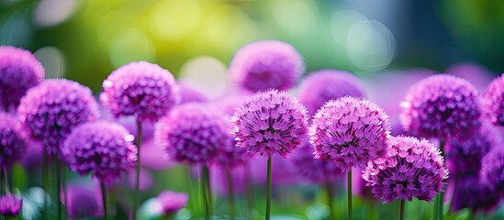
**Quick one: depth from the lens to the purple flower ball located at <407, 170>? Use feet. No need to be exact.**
4 feet from the camera.

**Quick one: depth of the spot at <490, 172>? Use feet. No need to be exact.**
4 feet from the camera.

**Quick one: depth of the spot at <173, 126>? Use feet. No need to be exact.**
5 feet from the camera.

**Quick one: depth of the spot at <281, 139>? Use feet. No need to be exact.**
4 feet from the camera.

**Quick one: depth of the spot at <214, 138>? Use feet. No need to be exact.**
4 feet from the camera.

